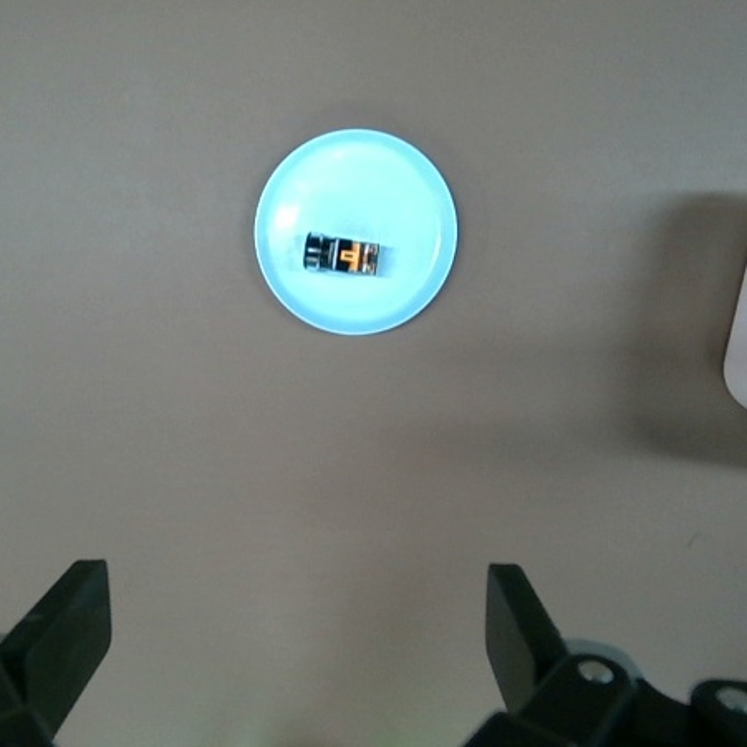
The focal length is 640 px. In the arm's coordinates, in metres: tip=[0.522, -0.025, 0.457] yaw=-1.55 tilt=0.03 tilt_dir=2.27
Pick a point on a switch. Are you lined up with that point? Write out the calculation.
Switch: at (348, 257)
Going straight down, the gripper lands at: (338, 370)
Gap right in the image ≈ 0.011 m
Gap up in the image ≈ 0.107 m
Image right, in the arm's axes = (cos(yaw), sin(yaw)) = (cos(-1.55), sin(-1.55)) = (0.021, -1.000)
Image up, in the arm's axes = (-sin(yaw), cos(yaw)) = (1.000, 0.021)
Move = gap right × image right + gap up × image up = 0.011 × (0.021, -1.000) + 0.107 × (1.000, 0.021) = (0.107, -0.009) m
Target = tip + move = (0.522, -0.025) + (0.107, -0.009) = (0.629, -0.034) m
Distance to move = √(0.107² + (-0.009)²) = 0.107 m
Lined up (within 0.02 m)? 0.107 ≥ 0.02, so no
